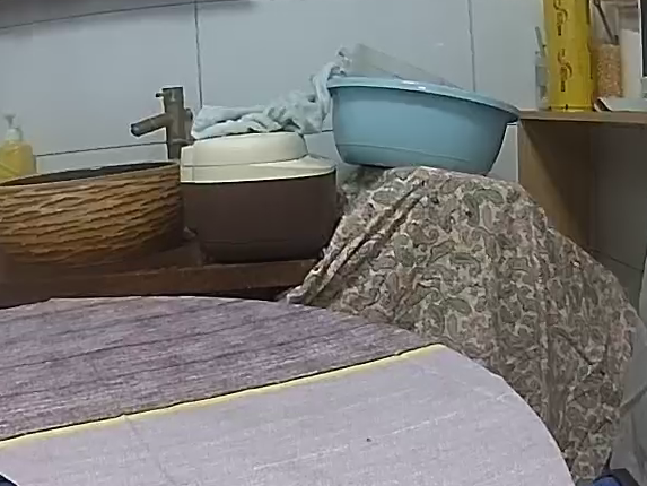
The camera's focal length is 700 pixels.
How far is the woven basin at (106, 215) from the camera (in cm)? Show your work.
True size ≈ 14.7 cm
Opposite edges: (79, 171), (89, 263)
Size in pixels = √((89 - 79)² + (263 - 171)²) = 93 px
Depth = focal length · true size / size in pixels = 700 · 14.7 / 93 = 110.6 cm
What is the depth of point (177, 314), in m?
0.767
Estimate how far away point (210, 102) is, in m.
1.435
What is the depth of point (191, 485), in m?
0.407
